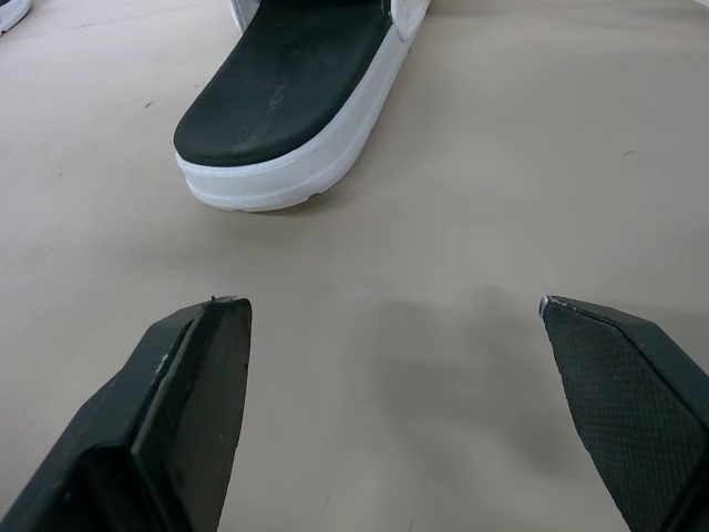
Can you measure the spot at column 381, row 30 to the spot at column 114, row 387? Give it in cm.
16.5
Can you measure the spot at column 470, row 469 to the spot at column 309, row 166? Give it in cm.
10.5
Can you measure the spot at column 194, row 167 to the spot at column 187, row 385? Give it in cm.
11.1
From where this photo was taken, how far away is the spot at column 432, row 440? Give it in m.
0.113
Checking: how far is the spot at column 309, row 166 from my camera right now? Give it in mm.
150
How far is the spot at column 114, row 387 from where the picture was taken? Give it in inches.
2.4
